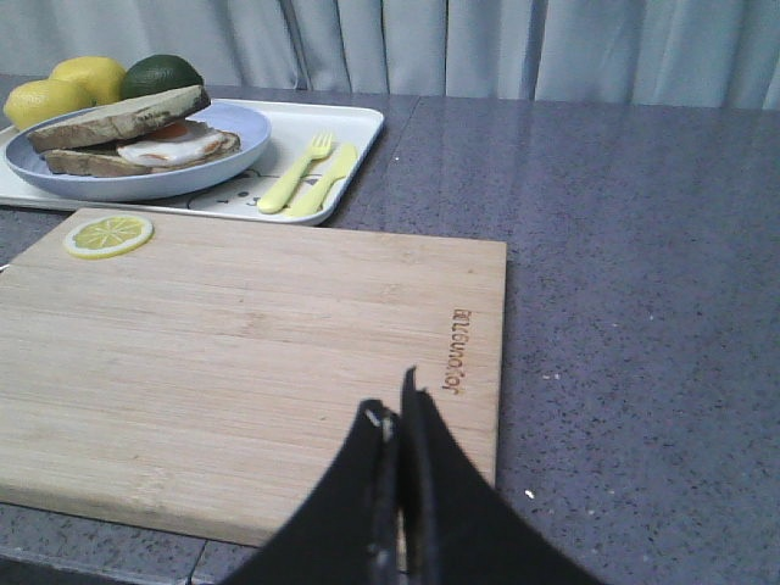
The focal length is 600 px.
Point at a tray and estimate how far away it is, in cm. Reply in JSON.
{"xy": [232, 200], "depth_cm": 50.8}
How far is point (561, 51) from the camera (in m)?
0.701
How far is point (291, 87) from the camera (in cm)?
78.2
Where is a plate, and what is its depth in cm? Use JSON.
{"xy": [241, 121], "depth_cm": 61.0}
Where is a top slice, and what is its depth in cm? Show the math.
Pixel: (123, 121)
Opposite edges: (33, 145), (208, 96)
Size in the image = √((208 - 33)² + (145 - 96)²) = 182 px
Real size ≈ 15.9 cm
Depth = focal length · real size / size in the image = 600 · 15.9 / 182 = 52.4 cm
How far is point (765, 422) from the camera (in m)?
0.305
